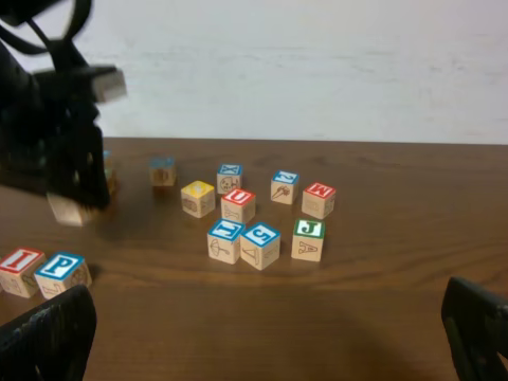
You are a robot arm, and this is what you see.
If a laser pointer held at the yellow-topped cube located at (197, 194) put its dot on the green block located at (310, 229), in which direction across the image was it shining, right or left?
right
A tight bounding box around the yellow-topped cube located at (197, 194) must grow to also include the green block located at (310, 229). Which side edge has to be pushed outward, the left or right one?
right
